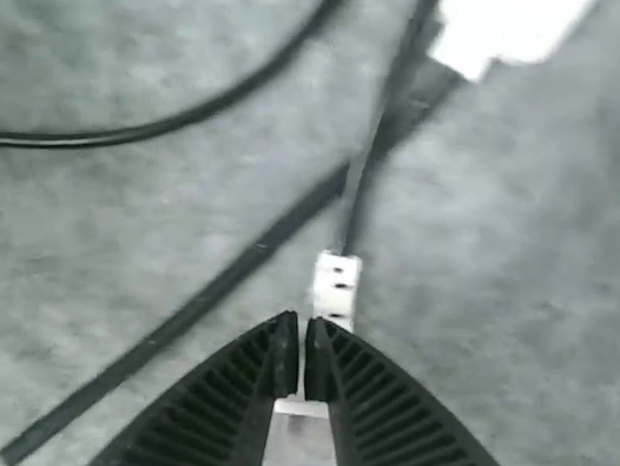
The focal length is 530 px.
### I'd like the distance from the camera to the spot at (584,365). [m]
0.141 m

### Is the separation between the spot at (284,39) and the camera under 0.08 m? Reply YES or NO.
NO

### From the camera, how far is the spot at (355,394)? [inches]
4.0 in

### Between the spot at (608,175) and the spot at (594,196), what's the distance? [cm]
0.6 cm

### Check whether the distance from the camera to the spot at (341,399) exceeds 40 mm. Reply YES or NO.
YES

